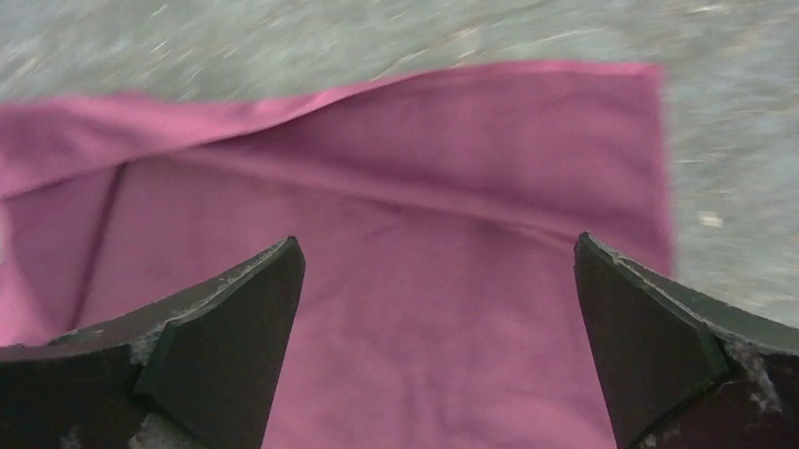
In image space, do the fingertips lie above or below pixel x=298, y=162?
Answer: below
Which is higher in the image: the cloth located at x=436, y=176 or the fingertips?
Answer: the cloth located at x=436, y=176
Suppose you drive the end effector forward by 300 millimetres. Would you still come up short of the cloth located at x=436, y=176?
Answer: nope
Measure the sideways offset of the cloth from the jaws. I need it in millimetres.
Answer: left by 2 millimetres
